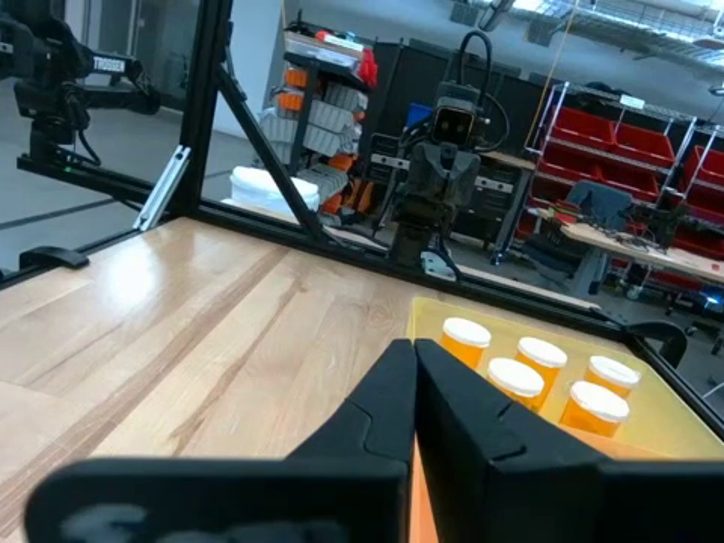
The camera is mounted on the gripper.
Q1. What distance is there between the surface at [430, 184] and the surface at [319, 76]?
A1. Close to 235.7 centimeters.

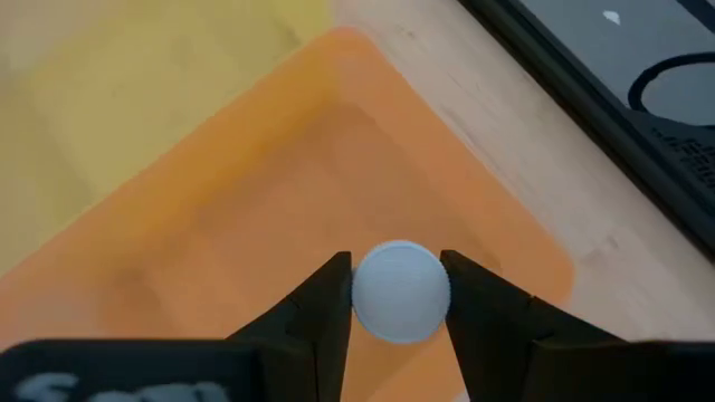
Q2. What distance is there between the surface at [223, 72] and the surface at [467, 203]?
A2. Close to 20.1 centimeters.

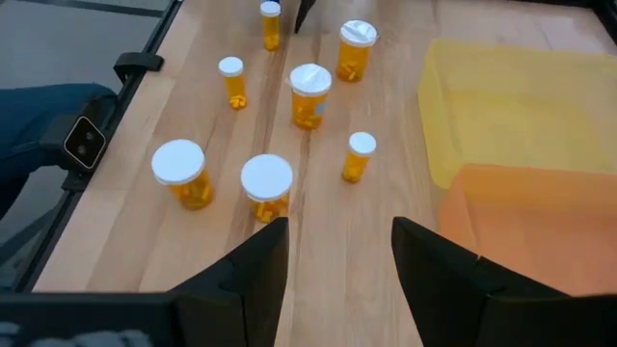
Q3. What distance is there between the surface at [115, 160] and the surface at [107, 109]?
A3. Close to 7.1 centimeters.

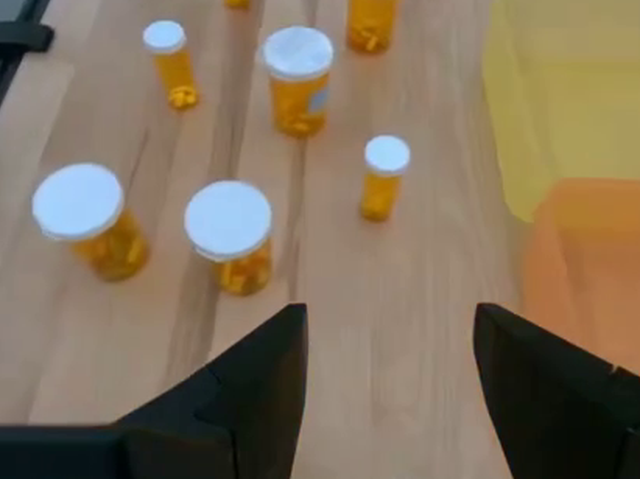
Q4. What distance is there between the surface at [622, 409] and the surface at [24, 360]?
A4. Close to 31.9 centimeters.

